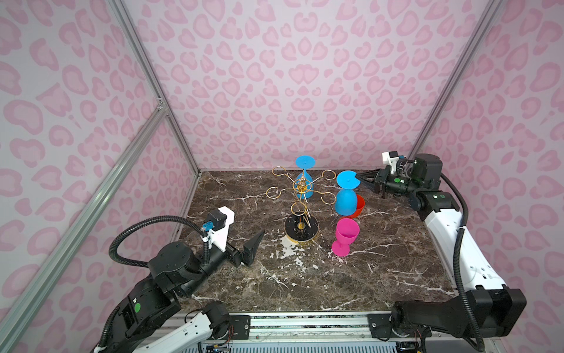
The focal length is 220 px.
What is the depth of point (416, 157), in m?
0.58
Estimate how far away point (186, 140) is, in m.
1.11
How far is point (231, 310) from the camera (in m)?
0.79
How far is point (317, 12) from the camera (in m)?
0.75
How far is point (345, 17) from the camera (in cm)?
74.9
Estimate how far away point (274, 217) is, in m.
1.03
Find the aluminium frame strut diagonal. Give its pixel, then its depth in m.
(70, 241), 0.532 m
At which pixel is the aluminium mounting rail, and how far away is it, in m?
(298, 326), 0.760 m
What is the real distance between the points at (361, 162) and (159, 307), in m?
1.12
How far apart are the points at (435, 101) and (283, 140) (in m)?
0.71
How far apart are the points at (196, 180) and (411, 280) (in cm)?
113.5
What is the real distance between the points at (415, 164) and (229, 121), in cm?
80.6
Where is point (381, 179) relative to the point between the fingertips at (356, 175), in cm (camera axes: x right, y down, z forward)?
4.4, 1.6, -9.2
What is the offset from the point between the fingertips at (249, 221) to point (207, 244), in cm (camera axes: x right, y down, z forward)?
-5.6, 2.5, -13.7
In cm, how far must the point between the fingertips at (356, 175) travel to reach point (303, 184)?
17.7
